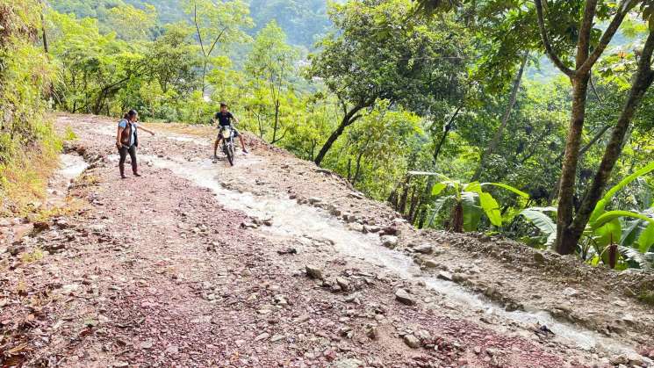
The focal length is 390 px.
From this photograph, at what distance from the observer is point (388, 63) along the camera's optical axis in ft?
45.9

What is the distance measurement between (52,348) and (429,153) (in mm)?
16623

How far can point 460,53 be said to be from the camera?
1430 centimetres

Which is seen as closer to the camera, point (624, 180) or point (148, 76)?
point (624, 180)

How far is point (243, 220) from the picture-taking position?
712 centimetres

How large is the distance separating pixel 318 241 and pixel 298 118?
15467mm

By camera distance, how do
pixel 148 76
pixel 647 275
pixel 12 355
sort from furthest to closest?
1. pixel 148 76
2. pixel 647 275
3. pixel 12 355

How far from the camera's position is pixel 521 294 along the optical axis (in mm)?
4445

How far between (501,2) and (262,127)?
67.7 feet

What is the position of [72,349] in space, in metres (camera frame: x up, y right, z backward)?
(-1.44, -2.22, -3.37)

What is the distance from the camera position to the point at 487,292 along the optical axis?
180 inches

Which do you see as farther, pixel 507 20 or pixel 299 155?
pixel 299 155

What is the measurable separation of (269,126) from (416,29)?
12.8 meters

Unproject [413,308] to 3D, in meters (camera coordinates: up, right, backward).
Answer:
(-1.37, 0.95, -4.25)

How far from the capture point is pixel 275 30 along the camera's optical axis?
21.8m

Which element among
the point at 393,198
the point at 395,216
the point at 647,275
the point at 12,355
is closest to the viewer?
the point at 12,355

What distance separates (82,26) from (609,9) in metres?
30.9

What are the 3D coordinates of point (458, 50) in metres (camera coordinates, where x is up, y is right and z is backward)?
(4.94, 4.87, -14.31)

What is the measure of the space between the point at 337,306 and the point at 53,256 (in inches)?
158

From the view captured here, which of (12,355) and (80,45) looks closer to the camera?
(12,355)

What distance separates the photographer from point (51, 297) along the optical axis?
4188 mm

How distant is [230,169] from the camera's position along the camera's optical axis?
11.5 meters

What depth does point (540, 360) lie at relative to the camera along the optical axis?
3.33 metres
